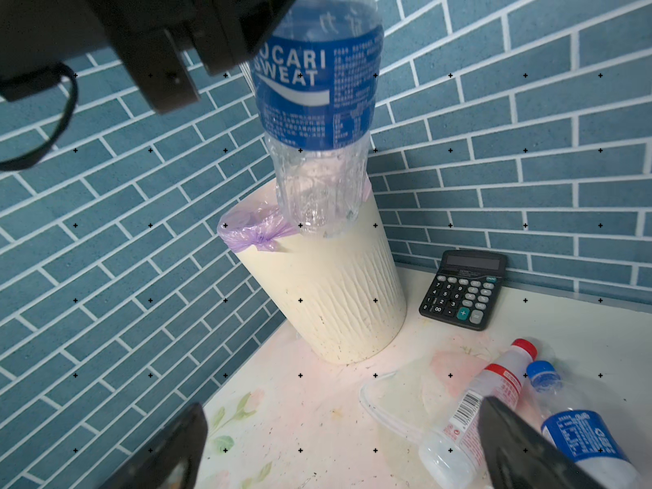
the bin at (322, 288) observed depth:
16.3 in
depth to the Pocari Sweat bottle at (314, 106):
4.9 in
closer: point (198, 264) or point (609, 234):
Point (609, 234)
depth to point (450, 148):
17.6 in
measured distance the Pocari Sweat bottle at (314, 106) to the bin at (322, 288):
12.3 in
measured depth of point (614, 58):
10.8 in
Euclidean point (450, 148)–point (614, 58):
7.7 in
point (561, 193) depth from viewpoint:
14.6 in
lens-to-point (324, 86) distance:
4.7 in
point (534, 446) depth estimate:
2.6 in
